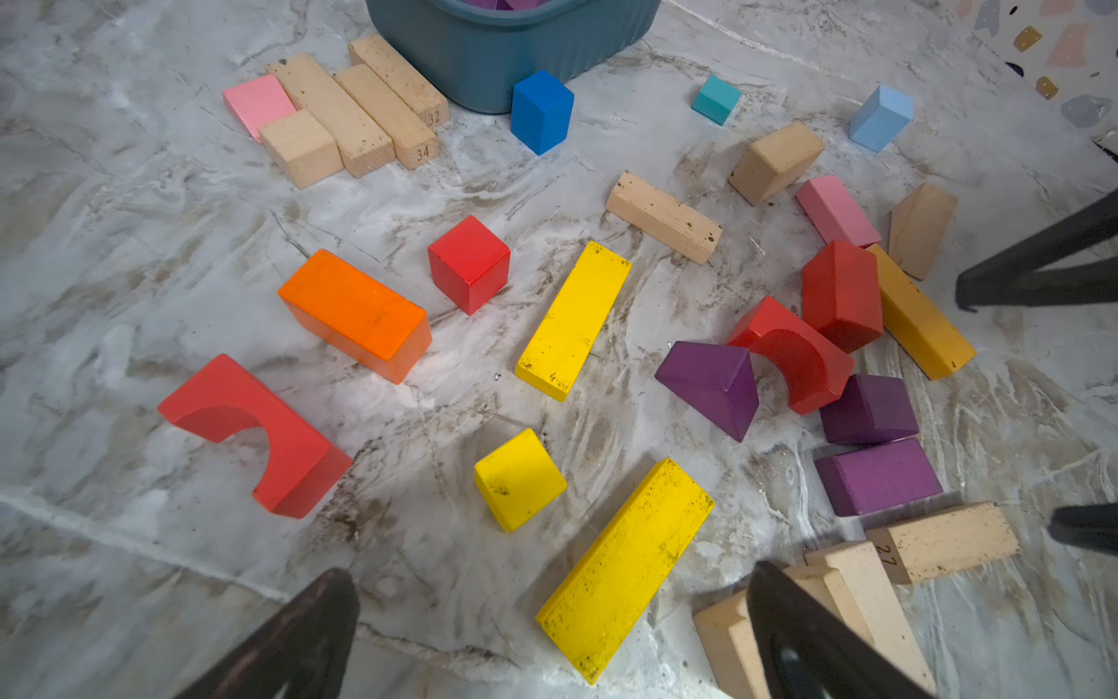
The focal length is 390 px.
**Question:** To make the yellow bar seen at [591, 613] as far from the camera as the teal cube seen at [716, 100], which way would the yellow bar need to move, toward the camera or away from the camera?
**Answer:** Away from the camera

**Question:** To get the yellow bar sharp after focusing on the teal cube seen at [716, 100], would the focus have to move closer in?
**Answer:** Yes

